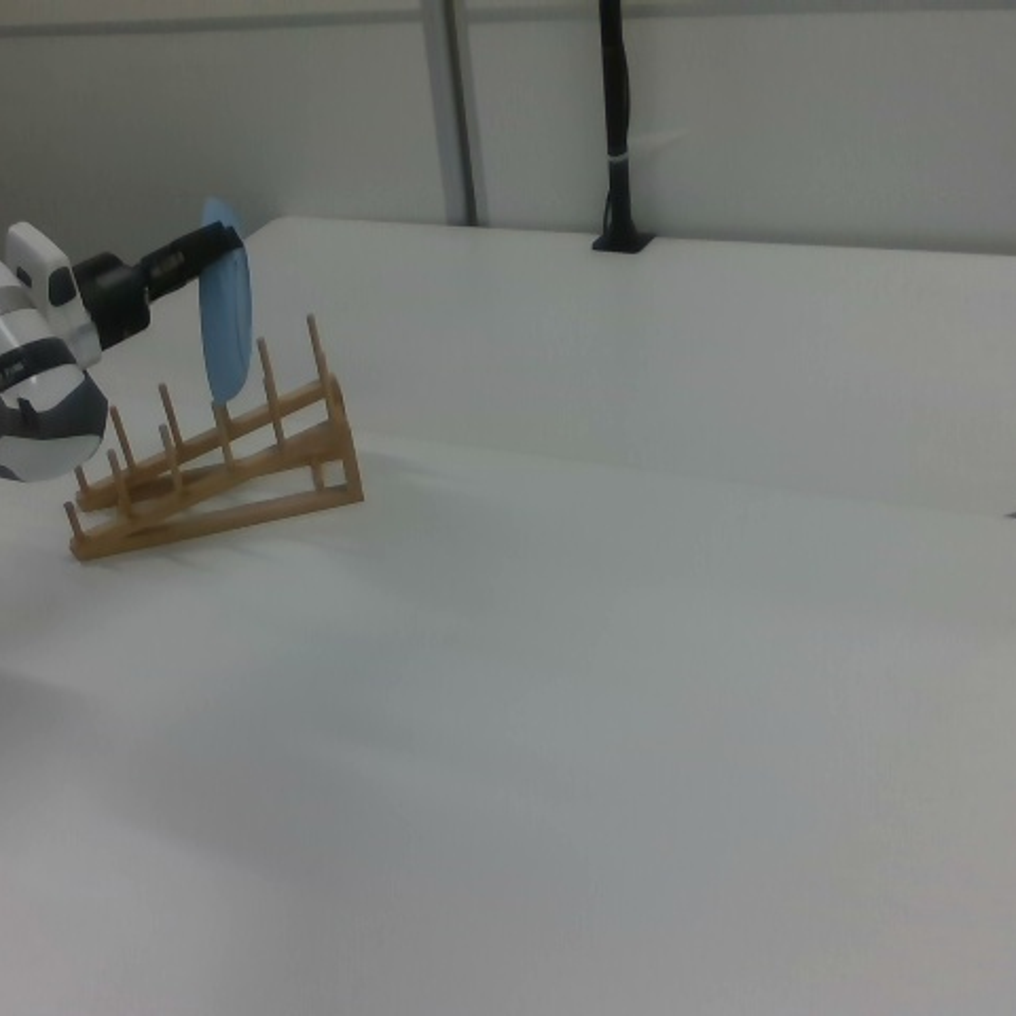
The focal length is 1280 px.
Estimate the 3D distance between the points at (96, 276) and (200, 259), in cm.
9.0
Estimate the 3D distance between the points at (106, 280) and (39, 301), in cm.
6.9
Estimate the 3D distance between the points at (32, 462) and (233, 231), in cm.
33.8
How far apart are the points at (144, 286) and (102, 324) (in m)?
0.05
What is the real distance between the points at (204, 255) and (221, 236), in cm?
5.2
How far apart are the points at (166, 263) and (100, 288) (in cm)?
6.1
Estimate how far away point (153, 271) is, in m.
1.12
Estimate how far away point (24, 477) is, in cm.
98.0
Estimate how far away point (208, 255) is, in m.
1.14
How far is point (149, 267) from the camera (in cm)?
111.9
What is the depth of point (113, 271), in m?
1.10
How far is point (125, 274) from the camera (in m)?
1.11
